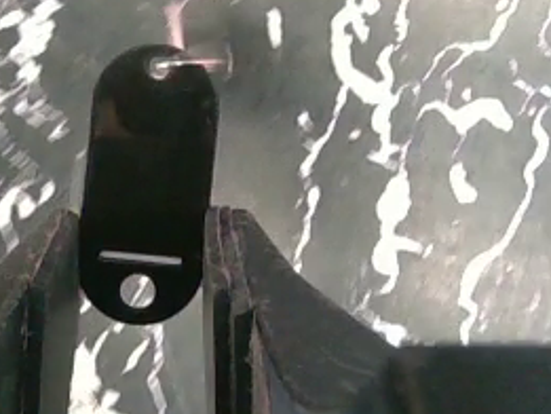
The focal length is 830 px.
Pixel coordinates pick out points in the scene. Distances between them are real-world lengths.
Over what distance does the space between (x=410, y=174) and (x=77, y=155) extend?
9.8 cm

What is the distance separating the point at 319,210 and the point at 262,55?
48 mm

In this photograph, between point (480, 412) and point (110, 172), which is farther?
point (110, 172)

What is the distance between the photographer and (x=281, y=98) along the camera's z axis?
23.8cm

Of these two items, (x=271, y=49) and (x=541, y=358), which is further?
(x=271, y=49)

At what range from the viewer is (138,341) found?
0.264 m

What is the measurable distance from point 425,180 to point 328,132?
0.031 m

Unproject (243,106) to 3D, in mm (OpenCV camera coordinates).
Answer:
(-9, -29, 239)

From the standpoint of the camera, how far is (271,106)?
23.9 centimetres

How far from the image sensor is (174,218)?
143 millimetres

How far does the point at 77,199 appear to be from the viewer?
0.822 feet

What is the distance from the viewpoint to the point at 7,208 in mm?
252

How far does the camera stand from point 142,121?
13.9cm

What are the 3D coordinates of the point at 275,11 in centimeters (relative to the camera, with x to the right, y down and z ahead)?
(0.0, -5.5, 23.1)

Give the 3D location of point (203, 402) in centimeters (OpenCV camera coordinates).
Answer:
(-2.3, 6.1, 26.9)

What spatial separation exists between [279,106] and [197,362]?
0.085 m

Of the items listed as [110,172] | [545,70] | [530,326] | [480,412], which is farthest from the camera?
[530,326]

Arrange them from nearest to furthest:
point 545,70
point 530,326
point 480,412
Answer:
1. point 480,412
2. point 545,70
3. point 530,326

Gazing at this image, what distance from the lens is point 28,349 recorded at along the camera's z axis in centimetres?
8.9

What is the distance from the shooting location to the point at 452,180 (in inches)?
9.59

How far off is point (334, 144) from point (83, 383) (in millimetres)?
112

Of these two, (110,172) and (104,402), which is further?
(104,402)

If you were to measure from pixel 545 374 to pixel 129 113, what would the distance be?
111 millimetres
